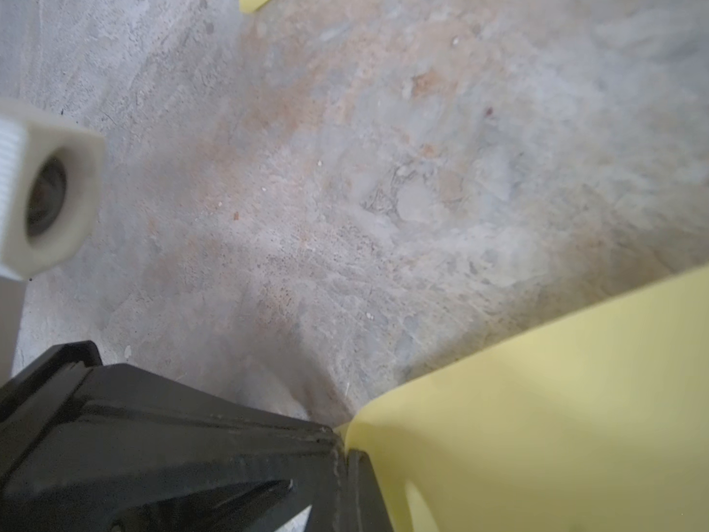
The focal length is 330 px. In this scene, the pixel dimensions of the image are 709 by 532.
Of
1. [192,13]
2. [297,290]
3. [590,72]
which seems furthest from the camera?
[192,13]

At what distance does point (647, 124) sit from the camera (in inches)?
3.01

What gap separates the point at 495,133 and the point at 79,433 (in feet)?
0.443

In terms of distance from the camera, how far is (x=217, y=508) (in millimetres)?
108

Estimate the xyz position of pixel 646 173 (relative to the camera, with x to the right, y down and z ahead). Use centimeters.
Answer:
(6.6, -1.9, 7.6)

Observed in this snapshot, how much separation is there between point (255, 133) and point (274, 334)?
0.261ft

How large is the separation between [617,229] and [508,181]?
0.087 feet

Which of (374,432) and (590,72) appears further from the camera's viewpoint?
(374,432)

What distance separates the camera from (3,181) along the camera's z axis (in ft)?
0.194

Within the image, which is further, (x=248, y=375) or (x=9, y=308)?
(x=248, y=375)

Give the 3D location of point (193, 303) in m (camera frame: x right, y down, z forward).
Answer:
(-0.081, 0.018, 0.161)

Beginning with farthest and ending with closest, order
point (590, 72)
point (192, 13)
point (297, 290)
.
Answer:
point (192, 13)
point (297, 290)
point (590, 72)

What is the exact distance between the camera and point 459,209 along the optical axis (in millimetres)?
97

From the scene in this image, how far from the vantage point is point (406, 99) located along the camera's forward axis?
0.105 metres

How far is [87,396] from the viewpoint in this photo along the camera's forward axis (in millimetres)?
94

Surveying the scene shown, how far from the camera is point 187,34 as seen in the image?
0.535ft

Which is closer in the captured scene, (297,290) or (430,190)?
(430,190)

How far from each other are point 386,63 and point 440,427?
10.7cm

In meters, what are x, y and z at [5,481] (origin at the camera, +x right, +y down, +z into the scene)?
(-0.079, 0.045, 0.069)

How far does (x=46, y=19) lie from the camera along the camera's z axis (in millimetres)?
254

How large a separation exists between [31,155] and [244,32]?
4.35 inches

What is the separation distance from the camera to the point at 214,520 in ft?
0.348

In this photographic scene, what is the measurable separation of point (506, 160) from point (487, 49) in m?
0.029
